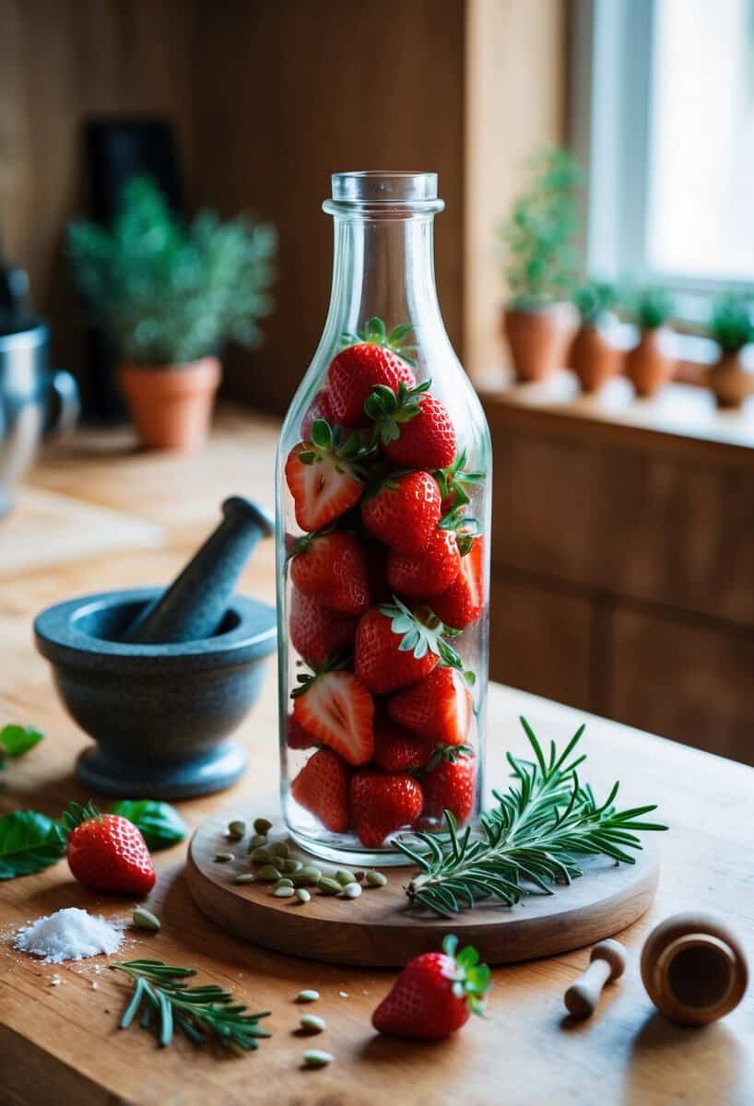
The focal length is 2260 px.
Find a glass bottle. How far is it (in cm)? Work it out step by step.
Location: (382, 547)
Edges: (376, 863), (387, 177)
Apparent size = sqrt((387 - 376)^2 + (863 - 177)^2) = 686 px
Actual size ≈ 26.3 cm
Distance from the camera = focal length * actual size / apparent size = 2260 * 26.3 / 686 = 86.6 cm
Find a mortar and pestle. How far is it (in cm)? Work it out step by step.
Location: (165, 669)
Edges: (105, 793), (247, 501)
Apparent size = sqrt((247 - 105)^2 + (793 - 501)^2) = 325 px
Actual size ≈ 14.2 cm
Distance from the camera = focal length * actual size / apparent size = 2260 * 14.2 / 325 = 98.7 cm
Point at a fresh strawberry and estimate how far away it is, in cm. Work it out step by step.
Location: (434, 994)
Edges: (378, 1032), (478, 962)
Apparent size = sqrt((478 - 378)^2 + (1032 - 962)^2) = 122 px
Actual size ≈ 4.3 cm
Distance from the camera = focal length * actual size / apparent size = 2260 * 4.3 / 122 = 79.7 cm
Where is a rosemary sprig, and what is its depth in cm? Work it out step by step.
Location: (525, 835)
Edges: (406, 890), (655, 806)
Apparent size = sqrt((655 - 406)^2 + (890 - 806)^2) = 263 px
Actual size ≈ 10.3 cm
Distance from the camera = focal length * actual size / apparent size = 2260 * 10.3 / 263 = 88.5 cm
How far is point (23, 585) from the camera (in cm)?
133.6
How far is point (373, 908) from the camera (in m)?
0.852
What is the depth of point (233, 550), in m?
1.004
